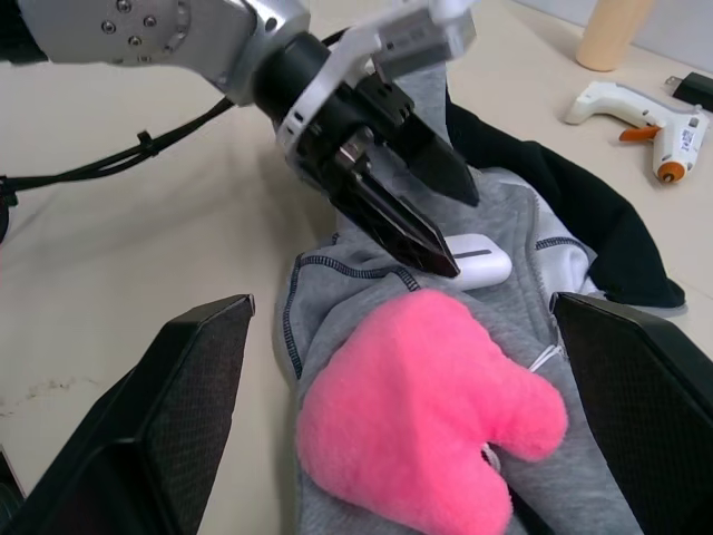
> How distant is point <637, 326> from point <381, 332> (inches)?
4.3 in
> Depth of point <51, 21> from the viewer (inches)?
6.8 in
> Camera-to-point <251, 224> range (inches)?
12.3 in
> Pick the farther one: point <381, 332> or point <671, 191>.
point <671, 191>
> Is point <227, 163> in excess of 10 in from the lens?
yes
